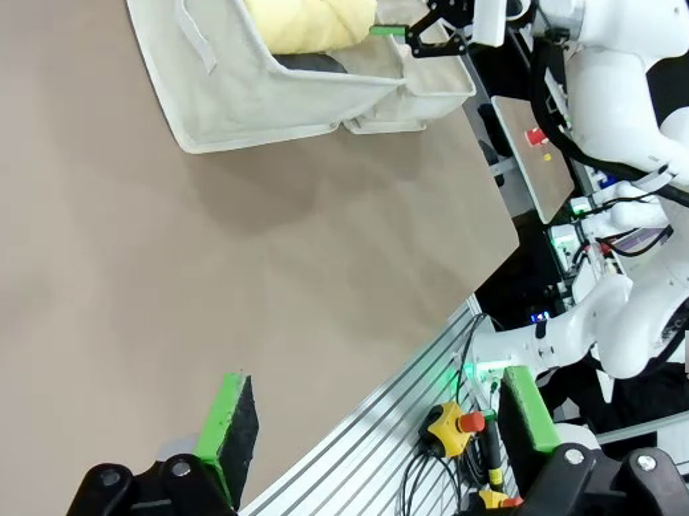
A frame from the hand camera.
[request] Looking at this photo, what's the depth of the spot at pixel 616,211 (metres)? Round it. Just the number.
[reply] 1.71
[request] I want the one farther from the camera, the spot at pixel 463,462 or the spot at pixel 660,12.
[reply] spot at pixel 463,462
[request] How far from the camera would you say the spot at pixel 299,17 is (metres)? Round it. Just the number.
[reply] 0.44
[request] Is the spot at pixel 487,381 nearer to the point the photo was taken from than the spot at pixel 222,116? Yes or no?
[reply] no
